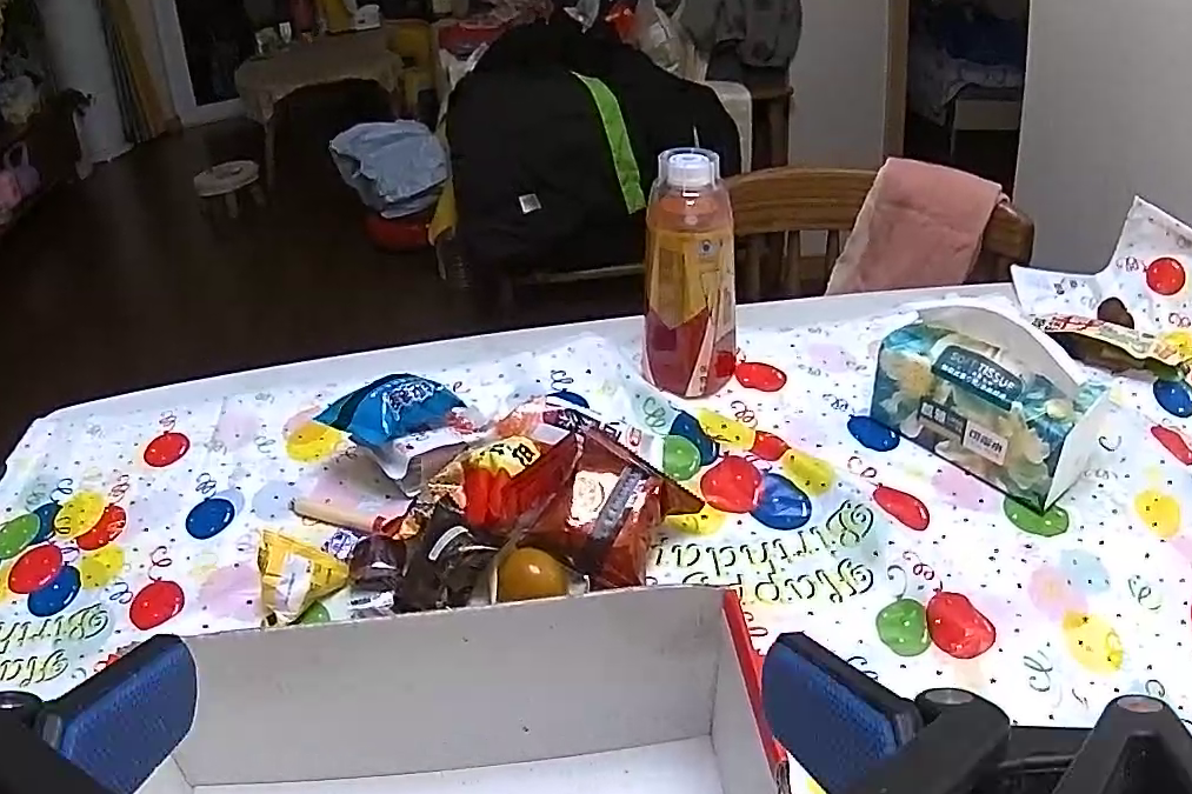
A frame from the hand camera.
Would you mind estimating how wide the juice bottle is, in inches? 2.6
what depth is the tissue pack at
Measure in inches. 20.7
